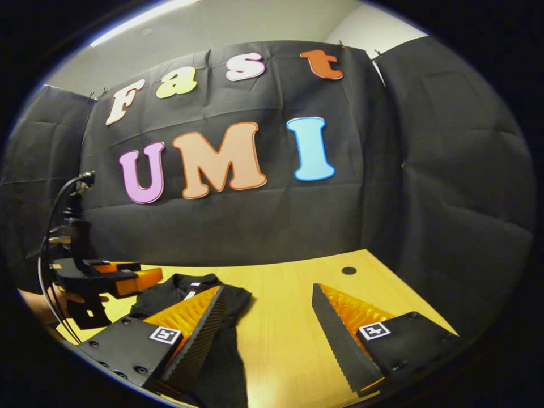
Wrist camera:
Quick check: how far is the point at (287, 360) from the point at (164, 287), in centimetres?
50.8 cm
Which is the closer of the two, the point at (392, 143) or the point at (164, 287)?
the point at (164, 287)
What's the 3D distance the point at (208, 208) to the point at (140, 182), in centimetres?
38.6 cm
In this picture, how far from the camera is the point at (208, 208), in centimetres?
75.1 cm
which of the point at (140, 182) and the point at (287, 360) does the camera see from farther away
the point at (140, 182)
